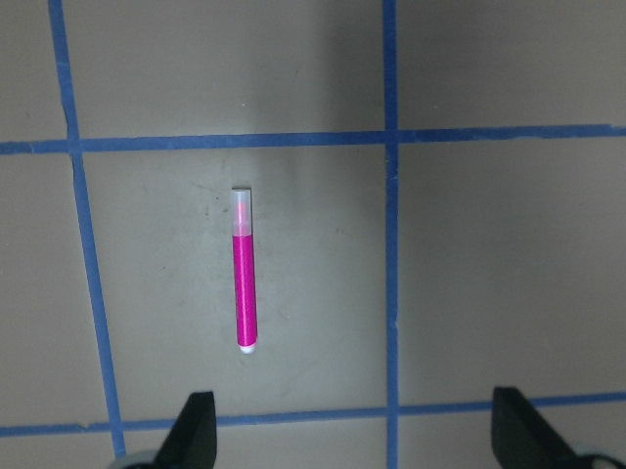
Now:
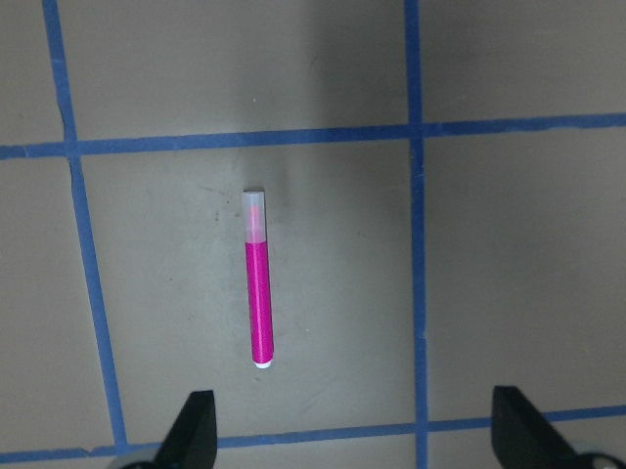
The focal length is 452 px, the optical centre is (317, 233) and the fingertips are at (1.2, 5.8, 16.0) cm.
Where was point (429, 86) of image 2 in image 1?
[405, 97]
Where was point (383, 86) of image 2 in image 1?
[362, 95]
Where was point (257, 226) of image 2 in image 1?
[244, 221]
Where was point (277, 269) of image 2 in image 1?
[261, 260]
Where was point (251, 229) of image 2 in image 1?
[238, 223]
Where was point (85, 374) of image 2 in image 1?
[83, 355]
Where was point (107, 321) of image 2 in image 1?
[104, 306]
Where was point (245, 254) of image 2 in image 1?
[233, 246]
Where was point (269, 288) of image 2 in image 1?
[254, 278]
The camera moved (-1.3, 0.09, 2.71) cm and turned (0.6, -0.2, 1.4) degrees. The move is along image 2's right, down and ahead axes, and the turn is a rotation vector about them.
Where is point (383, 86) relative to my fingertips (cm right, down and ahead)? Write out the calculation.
Same point in image 1: (362, 95)
Lens distortion: small
With the camera's turn undone = (362, 95) rotated by (-0.6, 0.2, -1.4) degrees = (360, 99)
Disparity in x = 360 - 383 = -23 px
Pixels from centre = 360 - 317 = 43 px
Depth = (focal length * move right - pixels from centre * move ahead) / disparity = (452 * (-1.3) - 43 * 2.71) / (-23) = (-587.6 - 116.53) / (-23) = -704.13 / (-23) = 30.6 cm
Right of the camera = (x - centre x) * depth / focal length = (383 - 317) * 30.6 / 452 = 4.5 cm
Down from the camera = (y - centre y) * depth / focal length = (86 - 233) * 30.6 / 452 = -10.0 cm
Offset = (right, down, depth) - fingertips = (4.5, -10.0, 30.6) - (1.2, 5.8, 16.0) = (3.3, -15.8, 14.6) cm
Between the fingers? no
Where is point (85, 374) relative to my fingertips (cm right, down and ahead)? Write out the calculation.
Same point in image 1: (83, 355)
Lens distortion: small
With the camera's turn undone = (83, 355) rotated by (-0.6, 0.2, -1.4) degrees = (87, 366)
Disparity in y = 366 - 374 = -8 px, too small to triangulate
Estimated depth ~ 34.3 cm
Right of the camera = (x - centre x) * depth / focal length = (85 - 317) * 34.3 / 452 = -17.6 cm
Down from the camera = (y - centre y) * depth / focal length = (374 - 233) * 34.3 / 452 = 10.7 cm
Offset = (right, down, depth) - fingertips = (-17.6, 10.7, 34.3) - (1.2, 5.8, 16.0) = (-18.8, 4.9, 18.3) cm
Between the fingers? no
